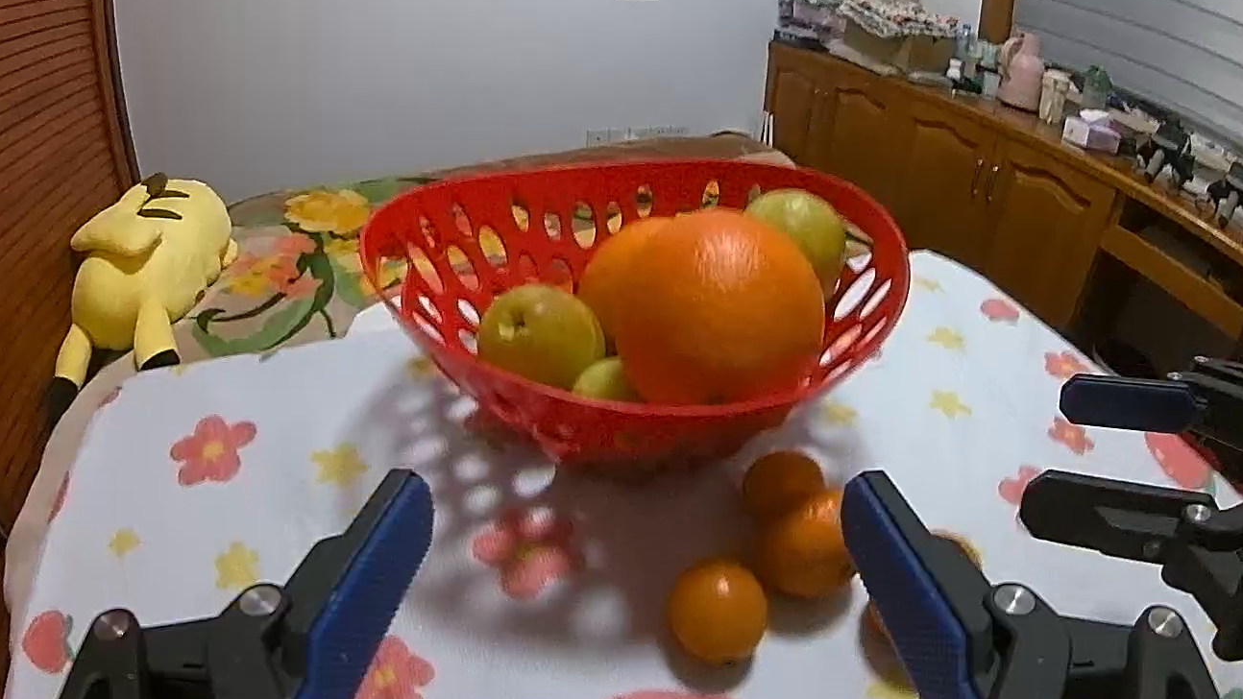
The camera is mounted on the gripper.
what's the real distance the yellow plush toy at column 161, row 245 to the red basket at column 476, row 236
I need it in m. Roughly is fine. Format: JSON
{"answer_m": 0.73}
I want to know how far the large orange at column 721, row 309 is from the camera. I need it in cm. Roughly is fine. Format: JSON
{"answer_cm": 18}
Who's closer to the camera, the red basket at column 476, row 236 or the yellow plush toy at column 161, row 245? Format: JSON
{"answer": "red basket"}
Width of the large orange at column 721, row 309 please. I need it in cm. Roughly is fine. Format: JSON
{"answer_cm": 7}
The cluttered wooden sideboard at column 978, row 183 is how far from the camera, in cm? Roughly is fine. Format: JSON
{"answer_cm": 140}
